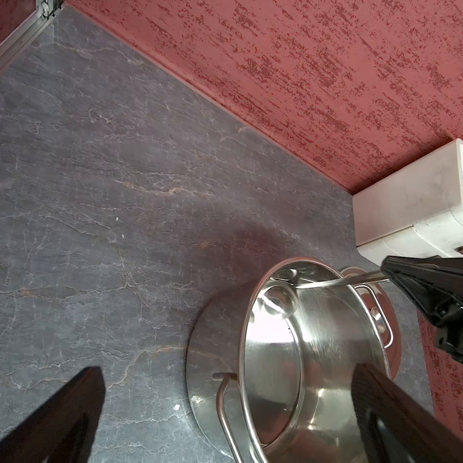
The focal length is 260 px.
### fingertips to the round stainless-steel pot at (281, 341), forward component along the gripper's pointing direction only?
(A) 29 centimeters
(B) 133 centimeters
(C) 285 centimeters
(D) 62 centimeters
(A) 29 centimeters

### In image terms, is the round stainless-steel pot left of the end effector?
(A) No
(B) Yes
(A) No

